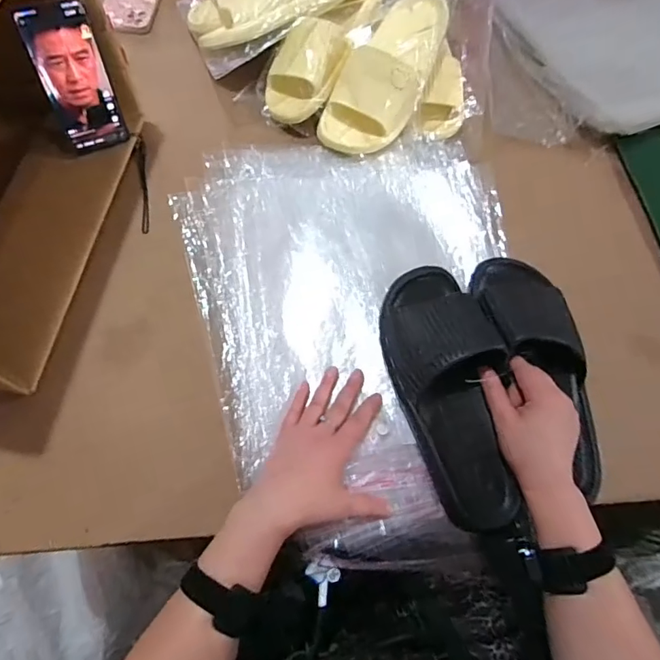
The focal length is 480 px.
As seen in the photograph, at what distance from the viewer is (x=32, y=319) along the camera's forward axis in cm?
52.4

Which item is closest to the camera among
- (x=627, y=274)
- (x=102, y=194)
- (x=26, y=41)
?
(x=26, y=41)

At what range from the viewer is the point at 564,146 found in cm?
73.9

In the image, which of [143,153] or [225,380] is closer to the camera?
[225,380]

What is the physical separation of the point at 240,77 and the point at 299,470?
577 millimetres

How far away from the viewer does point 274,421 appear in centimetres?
51.3

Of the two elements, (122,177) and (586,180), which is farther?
(586,180)

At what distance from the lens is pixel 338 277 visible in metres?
0.581

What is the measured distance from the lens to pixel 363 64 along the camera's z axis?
2.046 feet

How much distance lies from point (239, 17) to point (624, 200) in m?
0.609

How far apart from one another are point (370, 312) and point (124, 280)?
0.293 metres

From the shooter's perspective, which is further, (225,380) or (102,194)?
(102,194)

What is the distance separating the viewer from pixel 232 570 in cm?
40.3

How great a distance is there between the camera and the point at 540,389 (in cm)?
49.7

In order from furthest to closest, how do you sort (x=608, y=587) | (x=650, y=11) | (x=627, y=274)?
(x=650, y=11) → (x=627, y=274) → (x=608, y=587)

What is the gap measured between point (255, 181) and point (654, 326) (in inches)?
21.29

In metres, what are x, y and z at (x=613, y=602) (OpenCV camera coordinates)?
(0.249, 0.240, 0.445)

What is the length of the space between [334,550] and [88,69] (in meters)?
0.601

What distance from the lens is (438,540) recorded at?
50.4 centimetres

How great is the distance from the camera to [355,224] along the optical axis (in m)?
0.612

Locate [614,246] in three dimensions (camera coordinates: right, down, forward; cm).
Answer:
(40.2, -11.9, 70.4)

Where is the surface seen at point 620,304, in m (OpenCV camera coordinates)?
(0.386, -0.035, 0.661)

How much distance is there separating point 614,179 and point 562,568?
57.2 centimetres
